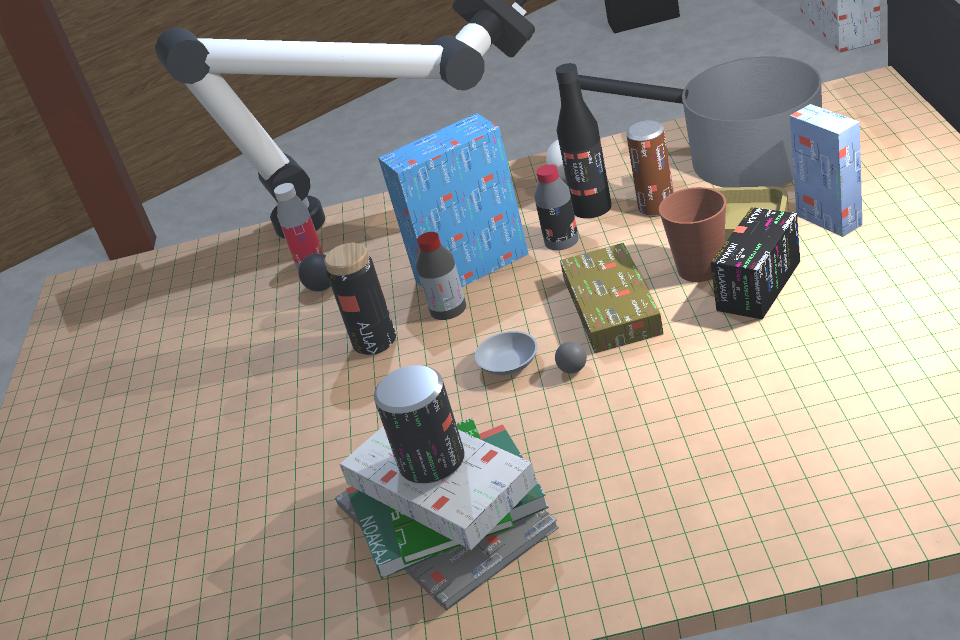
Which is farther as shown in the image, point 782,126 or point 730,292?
point 782,126

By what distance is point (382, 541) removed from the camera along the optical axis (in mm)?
1268

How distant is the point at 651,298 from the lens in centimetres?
150.7

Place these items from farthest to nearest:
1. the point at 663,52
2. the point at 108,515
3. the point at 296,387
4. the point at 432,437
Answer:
the point at 663,52, the point at 296,387, the point at 108,515, the point at 432,437

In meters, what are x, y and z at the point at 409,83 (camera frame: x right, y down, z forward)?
(-0.257, -0.862, 4.296)

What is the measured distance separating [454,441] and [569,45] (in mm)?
3234

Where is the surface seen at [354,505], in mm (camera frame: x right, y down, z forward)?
(-141, 208, 1322)

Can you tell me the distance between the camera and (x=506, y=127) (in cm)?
385.4

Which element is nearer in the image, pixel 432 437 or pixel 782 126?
pixel 432 437

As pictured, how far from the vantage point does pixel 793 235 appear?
1.518 meters

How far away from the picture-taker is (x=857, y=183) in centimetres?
155.2

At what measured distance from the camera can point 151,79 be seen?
150.95 inches

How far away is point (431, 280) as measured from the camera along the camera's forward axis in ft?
5.215

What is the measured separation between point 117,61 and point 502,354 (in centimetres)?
265.8

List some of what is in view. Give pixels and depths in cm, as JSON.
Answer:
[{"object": "bottle", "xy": [296, 224], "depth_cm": 176.0}]

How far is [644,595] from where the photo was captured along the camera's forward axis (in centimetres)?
117.7

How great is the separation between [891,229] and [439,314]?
24.32 inches

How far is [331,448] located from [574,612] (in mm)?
419
